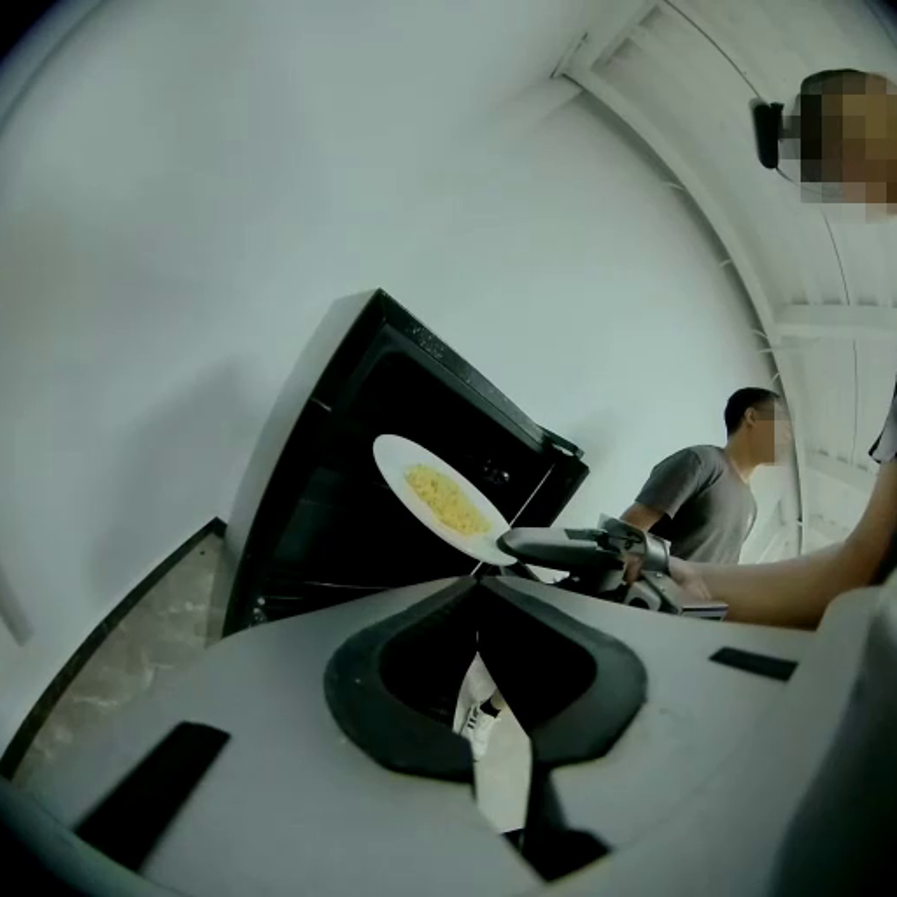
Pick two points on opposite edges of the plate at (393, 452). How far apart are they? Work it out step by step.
Physical size ~ 15.0 cm
Opposite edges: (380, 436), (509, 565)
Size in the image = sqrt((509 - 380)**2 + (565 - 436)**2) = 182 px
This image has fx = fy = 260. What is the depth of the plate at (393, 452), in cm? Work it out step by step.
Distance = focal length * physical size / size in the image = 260 * 15.0 / 182 = 21.4 cm
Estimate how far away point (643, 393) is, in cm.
117.7
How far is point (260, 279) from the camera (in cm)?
50.4
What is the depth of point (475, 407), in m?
0.31
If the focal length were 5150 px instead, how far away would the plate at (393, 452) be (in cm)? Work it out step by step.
Distance = focal length * physical size / size in the image = 5150 * 15.0 / 182 = 424.5 cm
